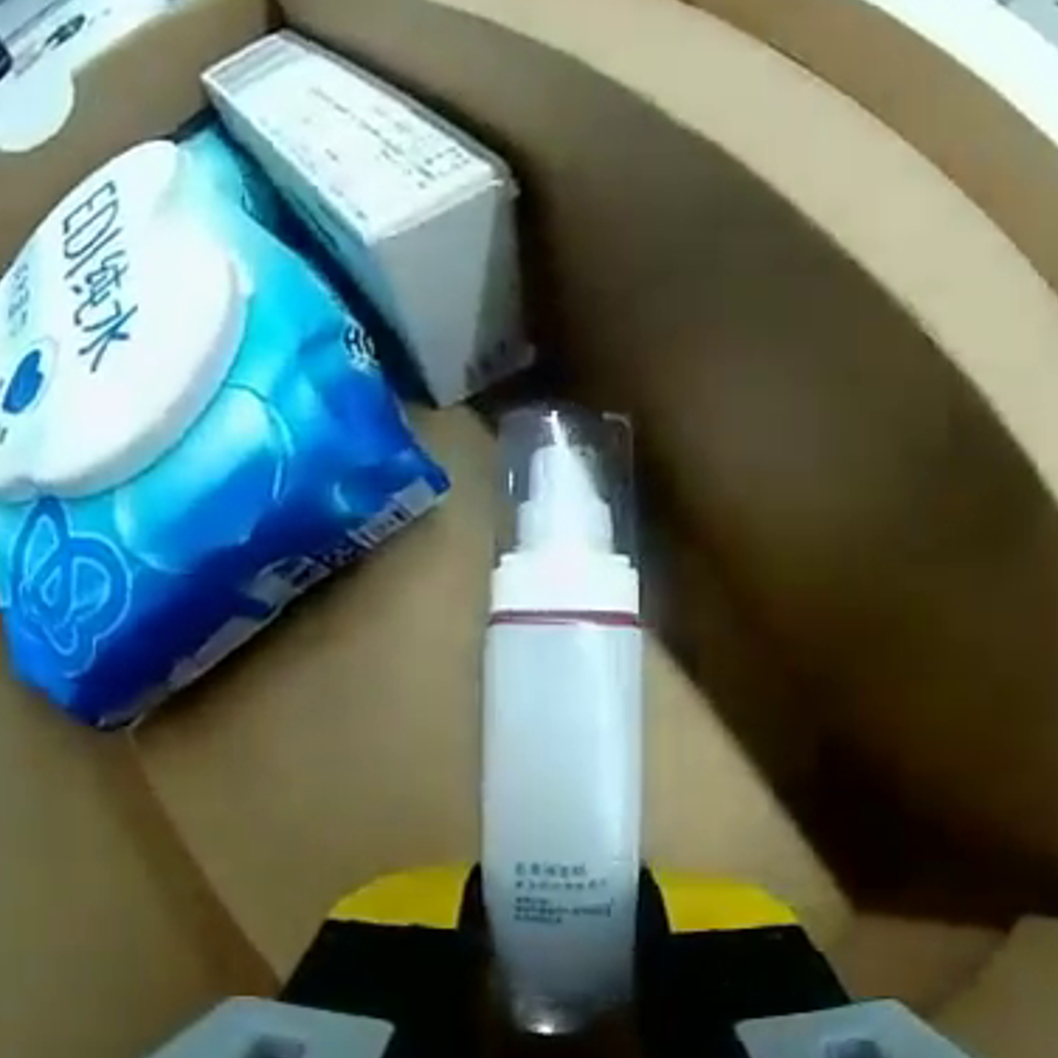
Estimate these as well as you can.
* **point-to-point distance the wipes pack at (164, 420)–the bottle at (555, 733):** 83 mm.
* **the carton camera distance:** 77 mm.
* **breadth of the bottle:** 28 mm.
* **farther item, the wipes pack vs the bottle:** The bottle.
